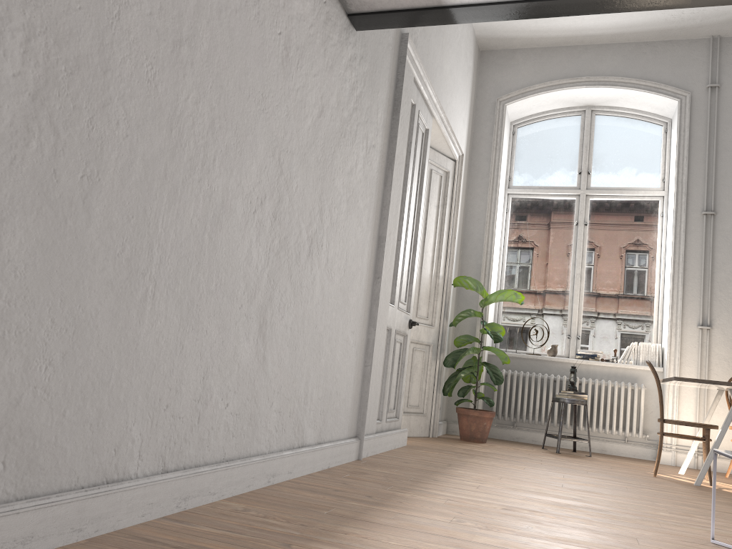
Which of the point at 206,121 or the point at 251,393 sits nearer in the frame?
the point at 206,121

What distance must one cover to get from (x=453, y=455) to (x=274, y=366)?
95.7 inches

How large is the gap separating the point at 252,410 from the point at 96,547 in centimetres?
104

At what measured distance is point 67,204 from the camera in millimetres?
1682

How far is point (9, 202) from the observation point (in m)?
1.51

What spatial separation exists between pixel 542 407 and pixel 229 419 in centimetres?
484

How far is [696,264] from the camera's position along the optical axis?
6.36 meters

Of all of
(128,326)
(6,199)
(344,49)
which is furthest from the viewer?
(344,49)

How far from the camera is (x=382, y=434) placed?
4526 mm

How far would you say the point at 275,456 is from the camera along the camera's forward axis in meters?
2.90

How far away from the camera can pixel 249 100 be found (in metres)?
2.54

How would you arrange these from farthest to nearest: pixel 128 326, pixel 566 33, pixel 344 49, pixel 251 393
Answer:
1. pixel 566 33
2. pixel 344 49
3. pixel 251 393
4. pixel 128 326

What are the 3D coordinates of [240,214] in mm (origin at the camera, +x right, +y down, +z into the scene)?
(-500, -260, 2528)

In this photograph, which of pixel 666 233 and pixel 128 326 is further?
pixel 666 233

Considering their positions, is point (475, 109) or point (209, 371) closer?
point (209, 371)

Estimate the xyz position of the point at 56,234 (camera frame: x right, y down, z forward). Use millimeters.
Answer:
(-808, -118, 1652)

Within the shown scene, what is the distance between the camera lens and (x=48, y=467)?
167 centimetres

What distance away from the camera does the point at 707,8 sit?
622 cm

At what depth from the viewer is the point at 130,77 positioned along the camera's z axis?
6.17 ft

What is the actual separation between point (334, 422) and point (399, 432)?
4.61ft

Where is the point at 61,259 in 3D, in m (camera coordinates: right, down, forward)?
(-0.80, -0.05, 1.67)

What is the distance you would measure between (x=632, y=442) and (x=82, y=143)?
20.5ft

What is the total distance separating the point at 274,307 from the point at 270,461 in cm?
69
